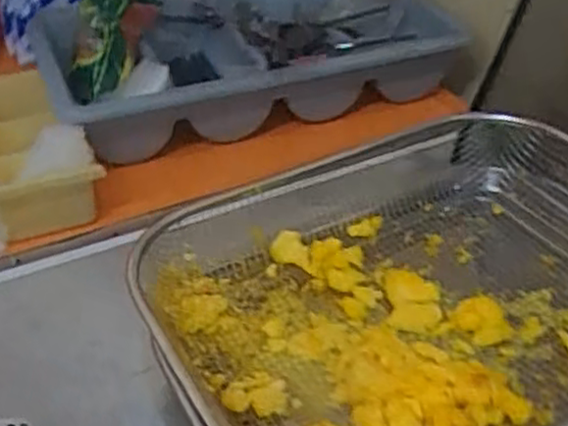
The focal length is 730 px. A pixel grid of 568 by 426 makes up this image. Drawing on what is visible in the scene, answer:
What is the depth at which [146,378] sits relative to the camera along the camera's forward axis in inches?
22.30

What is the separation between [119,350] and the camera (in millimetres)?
584

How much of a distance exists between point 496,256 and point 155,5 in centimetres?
54.7

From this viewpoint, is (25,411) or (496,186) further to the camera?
(496,186)

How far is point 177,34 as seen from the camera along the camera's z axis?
97.0cm

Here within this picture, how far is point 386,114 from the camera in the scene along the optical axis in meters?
0.939

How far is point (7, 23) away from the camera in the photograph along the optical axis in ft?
3.510

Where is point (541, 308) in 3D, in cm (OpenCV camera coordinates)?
(18.6, 6.9, 54.2)

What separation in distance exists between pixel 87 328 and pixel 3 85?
357 millimetres

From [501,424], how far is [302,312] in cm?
15.4

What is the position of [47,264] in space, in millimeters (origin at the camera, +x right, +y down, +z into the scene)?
(-224, 49, 676)

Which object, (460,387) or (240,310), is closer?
(460,387)

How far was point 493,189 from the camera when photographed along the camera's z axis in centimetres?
64.8

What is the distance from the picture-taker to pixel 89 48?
0.879 metres

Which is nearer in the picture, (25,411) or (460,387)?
(460,387)

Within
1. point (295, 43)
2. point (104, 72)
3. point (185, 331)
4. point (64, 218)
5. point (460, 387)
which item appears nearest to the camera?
point (460, 387)

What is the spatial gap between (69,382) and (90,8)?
51.3cm

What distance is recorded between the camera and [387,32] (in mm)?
921

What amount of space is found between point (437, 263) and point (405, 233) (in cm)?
3.9

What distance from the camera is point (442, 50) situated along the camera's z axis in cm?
89.3

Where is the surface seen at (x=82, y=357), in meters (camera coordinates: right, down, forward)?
(-0.160, 0.116, 0.572)

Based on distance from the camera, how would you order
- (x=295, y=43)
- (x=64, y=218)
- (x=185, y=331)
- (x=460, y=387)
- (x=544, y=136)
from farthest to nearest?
(x=295, y=43) → (x=64, y=218) → (x=544, y=136) → (x=185, y=331) → (x=460, y=387)

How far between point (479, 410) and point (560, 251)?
0.187 meters
